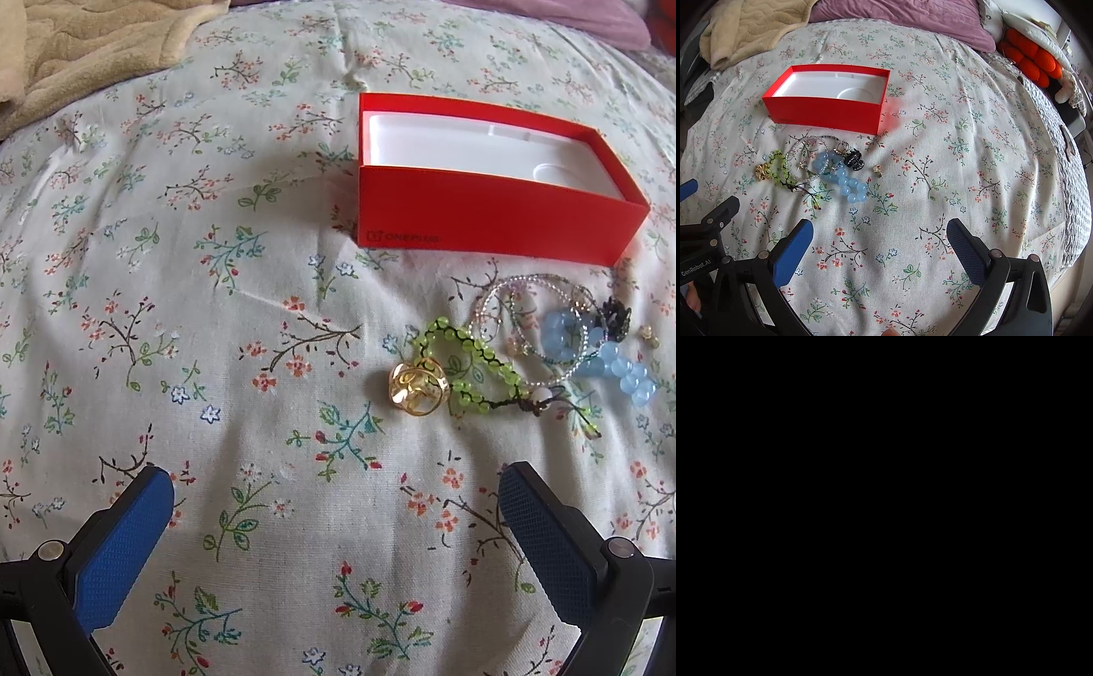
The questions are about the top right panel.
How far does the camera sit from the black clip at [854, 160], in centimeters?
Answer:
19.1 cm
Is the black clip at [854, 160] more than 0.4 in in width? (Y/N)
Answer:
Y
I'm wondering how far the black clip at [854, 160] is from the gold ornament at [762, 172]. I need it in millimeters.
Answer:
134 mm
